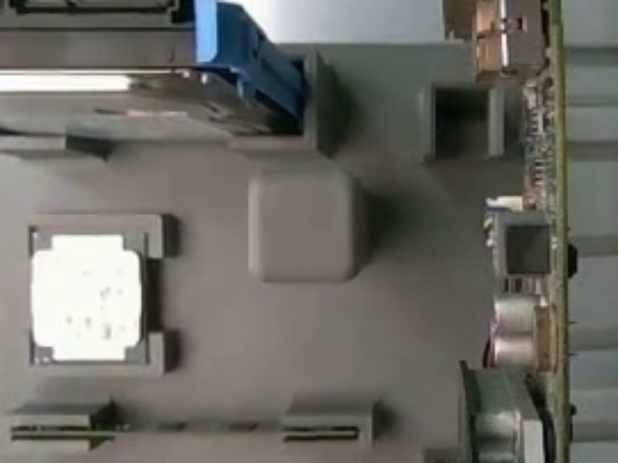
[request] The gpu at x=537, y=258 and the spot at x=37, y=167: which of them is farther from the lens?
[reply] the spot at x=37, y=167
[request] What's the depth to the spot at x=509, y=185?
[reply] 36.7 centimeters
[request] From this vantage point, how far off is the spot at x=452, y=432?
[reply] 37.0 centimeters
[request] What's the depth to the spot at x=518, y=384?
[reply] 14.6 centimeters
[request] Quick one: depth of the spot at x=427, y=210?
[reply] 37.1 centimeters
[request] How far back from the lens is the spot at x=420, y=222?
[reply] 37.2 centimeters
